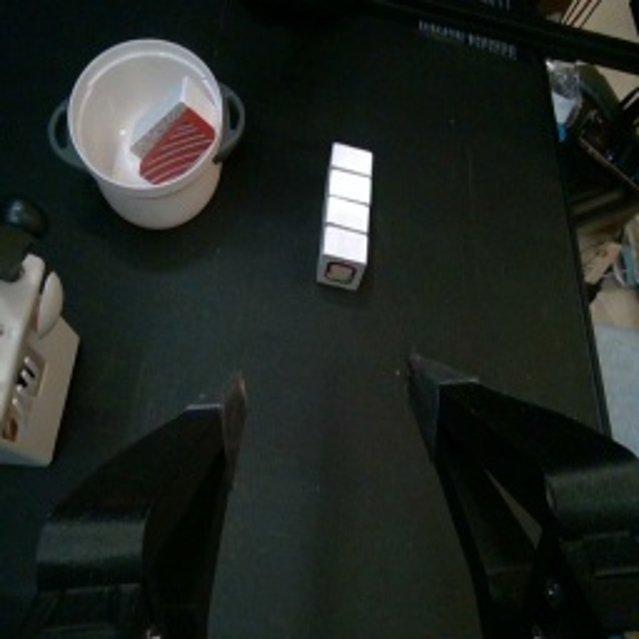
Looking at the picture, what's the actual width of the pot?
[A] 111 mm [B] 168 mm
Answer: A
Need depth of the pot from the camera.
[A] 188 mm [B] 324 mm
Answer: B
